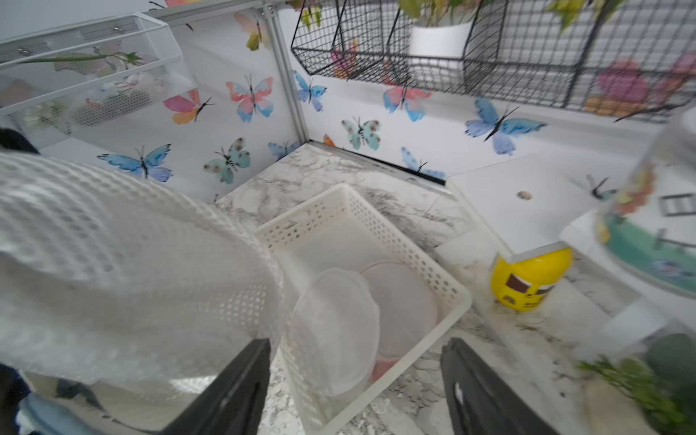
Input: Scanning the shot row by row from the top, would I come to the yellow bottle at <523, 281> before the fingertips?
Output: Yes.
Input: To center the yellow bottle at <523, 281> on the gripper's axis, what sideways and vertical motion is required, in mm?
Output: Move 228 millimeters right and 130 millimeters down.
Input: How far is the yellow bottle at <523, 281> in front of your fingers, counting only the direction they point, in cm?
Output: 19.2 centimeters in the pointing direction.
